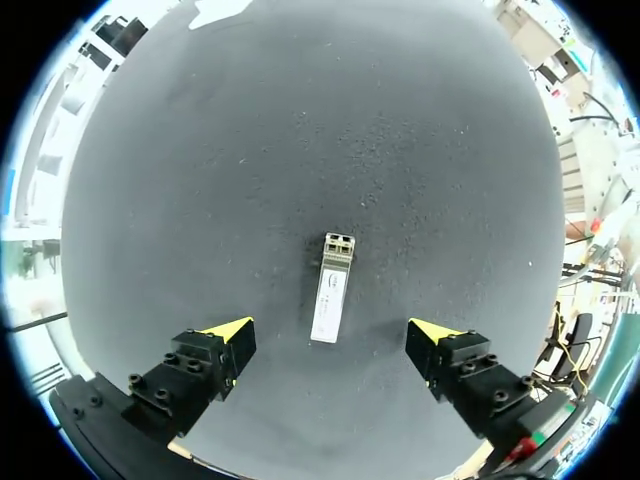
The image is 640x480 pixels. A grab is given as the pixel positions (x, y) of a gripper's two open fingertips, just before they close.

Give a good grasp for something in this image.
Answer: [[295, 284], [366, 295]]

